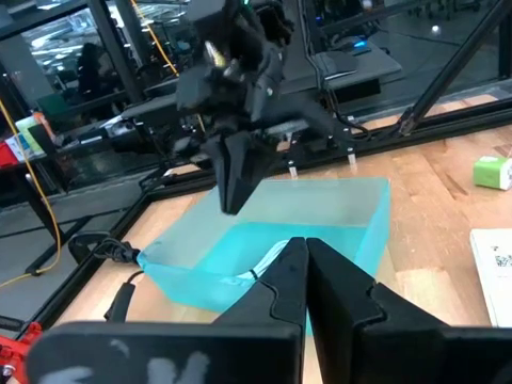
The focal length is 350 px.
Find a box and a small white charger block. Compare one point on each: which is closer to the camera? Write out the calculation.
Box: at (213, 244), depth ≈ 49.2 cm
Small white charger block: at (497, 174), depth ≈ 41.5 cm
Depths: 41.5 < 49.2
Closer: small white charger block
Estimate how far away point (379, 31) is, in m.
2.968
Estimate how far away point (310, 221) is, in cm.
47.1
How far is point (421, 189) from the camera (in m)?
0.476
